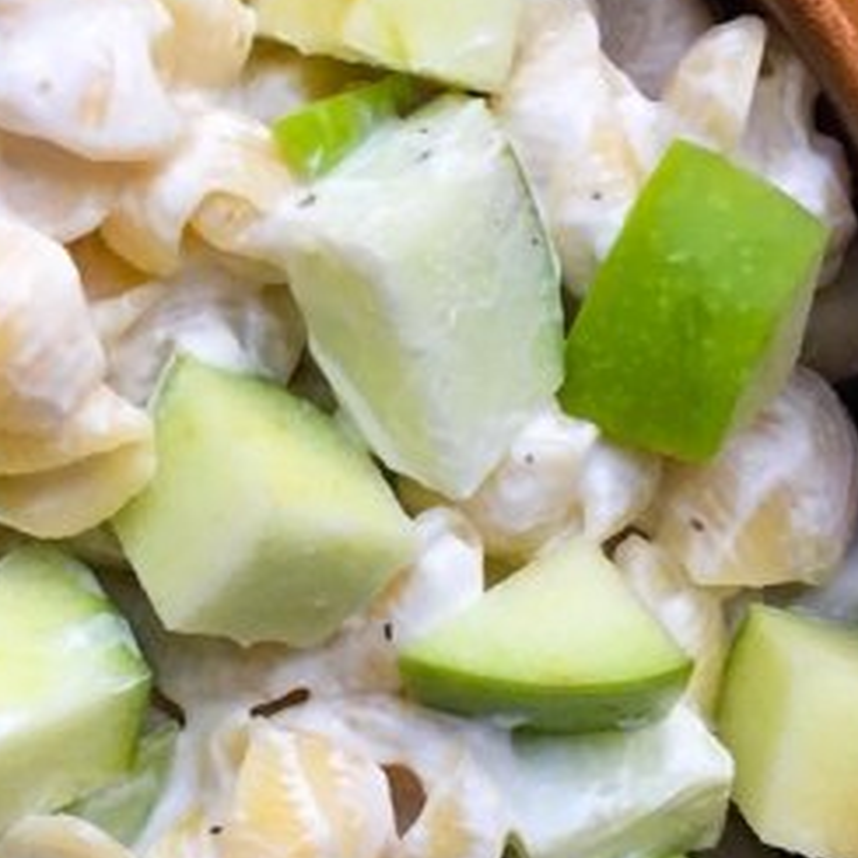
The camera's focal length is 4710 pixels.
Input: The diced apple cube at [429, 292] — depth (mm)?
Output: 359 mm.
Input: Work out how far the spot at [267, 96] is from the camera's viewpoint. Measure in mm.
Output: 373 mm.
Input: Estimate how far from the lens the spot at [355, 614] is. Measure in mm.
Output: 365 mm.
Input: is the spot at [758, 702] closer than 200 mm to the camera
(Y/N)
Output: N.
